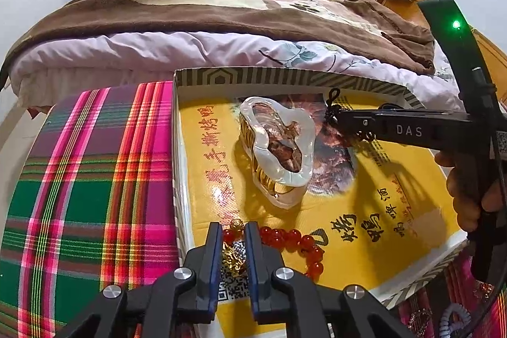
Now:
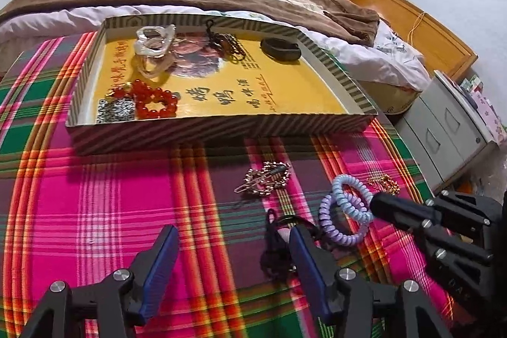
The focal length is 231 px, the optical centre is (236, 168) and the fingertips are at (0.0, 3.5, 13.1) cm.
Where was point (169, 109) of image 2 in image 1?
[313, 273]
